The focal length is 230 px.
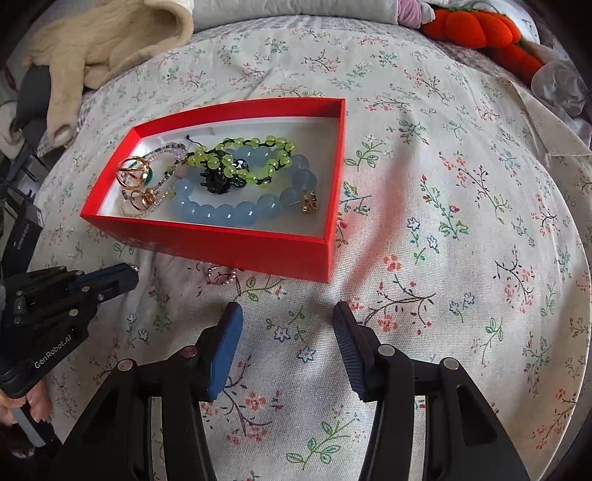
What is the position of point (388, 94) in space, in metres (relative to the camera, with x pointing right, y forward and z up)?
(0.122, 0.212, 0.191)

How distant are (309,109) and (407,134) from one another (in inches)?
4.22

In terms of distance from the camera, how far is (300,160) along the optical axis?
0.362ft

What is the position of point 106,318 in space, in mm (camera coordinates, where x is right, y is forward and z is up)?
(-157, 141, -58)

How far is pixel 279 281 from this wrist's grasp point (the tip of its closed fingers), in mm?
20

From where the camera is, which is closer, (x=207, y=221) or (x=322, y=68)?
(x=207, y=221)

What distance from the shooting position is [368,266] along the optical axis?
130 millimetres

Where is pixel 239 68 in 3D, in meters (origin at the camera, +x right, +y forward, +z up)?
(-0.080, 0.270, 0.288)

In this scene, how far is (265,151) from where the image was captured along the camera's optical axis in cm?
11.7

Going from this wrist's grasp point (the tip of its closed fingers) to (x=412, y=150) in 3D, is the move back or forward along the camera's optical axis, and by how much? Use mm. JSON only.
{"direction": "forward", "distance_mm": 27}

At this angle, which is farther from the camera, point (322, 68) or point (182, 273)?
point (322, 68)

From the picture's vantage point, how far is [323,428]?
3.74 inches

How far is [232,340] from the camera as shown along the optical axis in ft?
0.320

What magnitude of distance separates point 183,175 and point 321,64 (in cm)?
28.4

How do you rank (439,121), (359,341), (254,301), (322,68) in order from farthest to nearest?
1. (322,68)
2. (439,121)
3. (254,301)
4. (359,341)

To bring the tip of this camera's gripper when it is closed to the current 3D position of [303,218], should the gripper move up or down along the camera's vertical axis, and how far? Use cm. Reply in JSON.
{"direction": "up", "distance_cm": 5.0}

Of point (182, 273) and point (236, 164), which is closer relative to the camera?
point (236, 164)

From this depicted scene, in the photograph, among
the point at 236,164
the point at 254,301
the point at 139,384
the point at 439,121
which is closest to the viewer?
the point at 139,384

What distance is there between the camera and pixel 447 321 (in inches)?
4.31

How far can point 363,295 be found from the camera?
0.407 feet

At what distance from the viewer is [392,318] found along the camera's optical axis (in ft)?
0.385

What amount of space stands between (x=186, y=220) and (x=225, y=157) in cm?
4.0

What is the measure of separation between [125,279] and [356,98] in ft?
0.901

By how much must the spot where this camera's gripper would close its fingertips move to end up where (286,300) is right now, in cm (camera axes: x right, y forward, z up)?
(-0.3, 0.0, 0.7)

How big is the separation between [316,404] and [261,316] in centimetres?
6.0

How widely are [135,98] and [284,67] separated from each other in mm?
341

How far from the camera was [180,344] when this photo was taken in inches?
4.83
